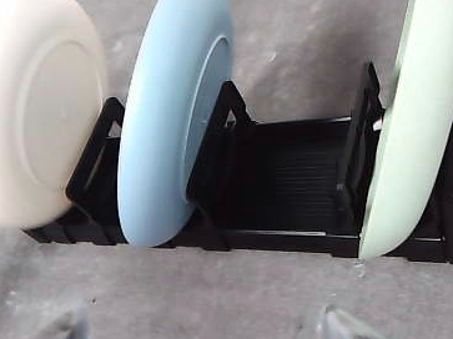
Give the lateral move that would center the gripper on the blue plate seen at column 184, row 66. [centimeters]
Close to 1.2 centimeters left.
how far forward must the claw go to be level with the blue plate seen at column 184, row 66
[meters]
About 0.214 meters.
